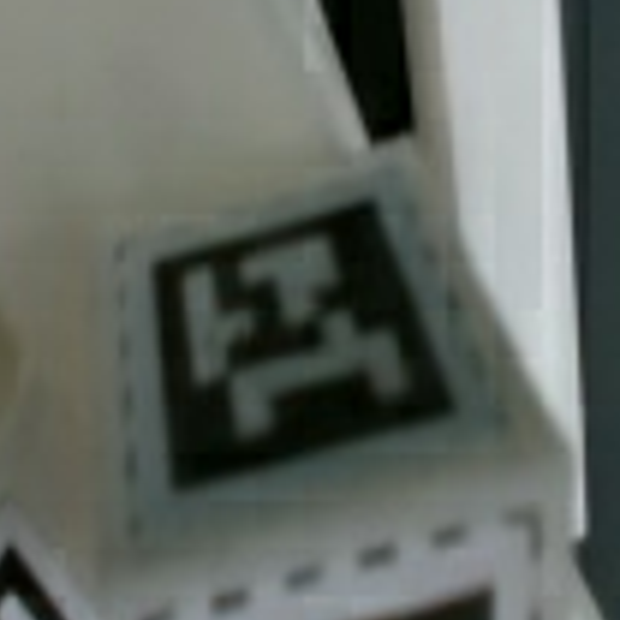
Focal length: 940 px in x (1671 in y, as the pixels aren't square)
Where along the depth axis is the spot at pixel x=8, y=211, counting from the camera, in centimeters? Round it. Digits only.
8
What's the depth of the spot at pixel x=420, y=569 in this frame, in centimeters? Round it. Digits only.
6
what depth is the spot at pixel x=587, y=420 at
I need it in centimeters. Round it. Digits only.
22
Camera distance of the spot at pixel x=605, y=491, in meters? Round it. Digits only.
0.23
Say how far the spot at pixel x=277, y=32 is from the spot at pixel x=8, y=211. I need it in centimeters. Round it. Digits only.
3
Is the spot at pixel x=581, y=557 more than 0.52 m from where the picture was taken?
No
